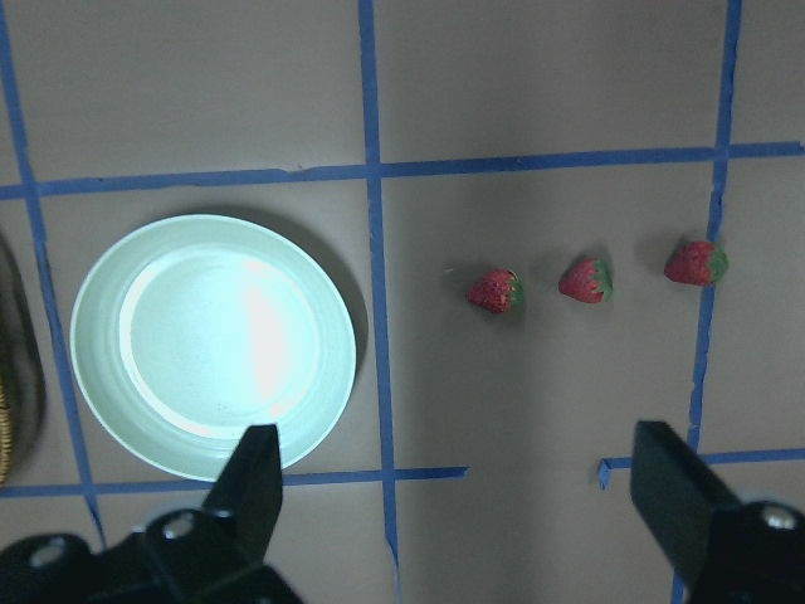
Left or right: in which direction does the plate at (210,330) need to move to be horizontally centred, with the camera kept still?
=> right
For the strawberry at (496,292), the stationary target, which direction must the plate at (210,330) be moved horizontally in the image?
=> right
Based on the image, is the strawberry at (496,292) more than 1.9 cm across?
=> yes
